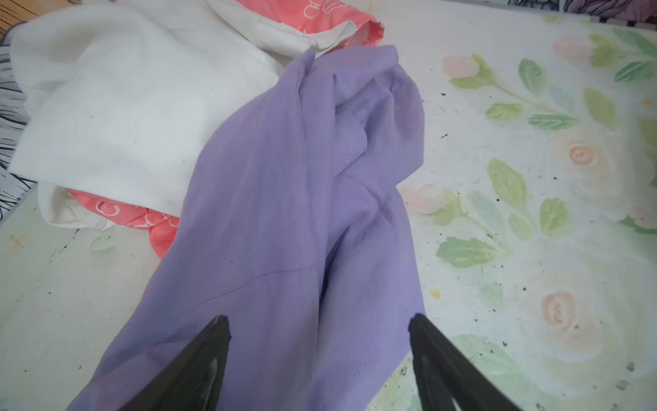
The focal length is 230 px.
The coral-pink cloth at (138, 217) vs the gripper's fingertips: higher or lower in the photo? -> higher
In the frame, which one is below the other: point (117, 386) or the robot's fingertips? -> point (117, 386)
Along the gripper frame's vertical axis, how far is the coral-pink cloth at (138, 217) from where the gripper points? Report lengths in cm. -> down by 2.9 centimeters
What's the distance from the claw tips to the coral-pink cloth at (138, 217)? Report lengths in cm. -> approx 22.1 centimeters
